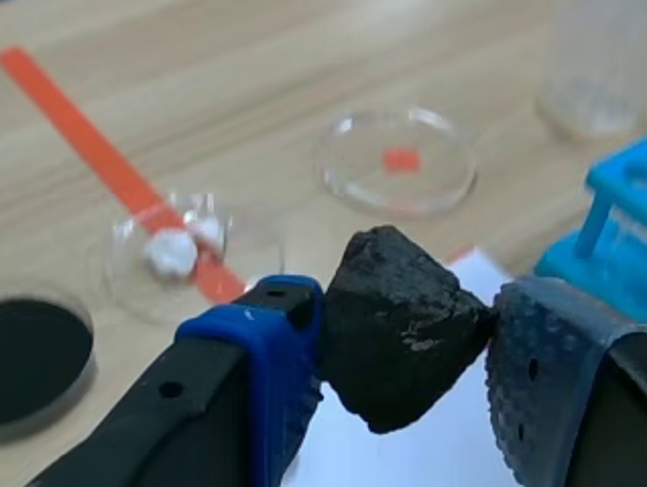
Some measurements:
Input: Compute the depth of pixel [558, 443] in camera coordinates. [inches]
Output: Around 4.7 in.
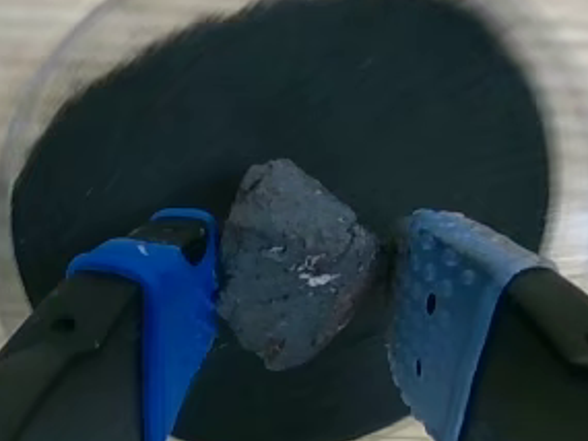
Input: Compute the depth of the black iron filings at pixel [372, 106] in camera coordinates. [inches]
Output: Around 5.1 in.
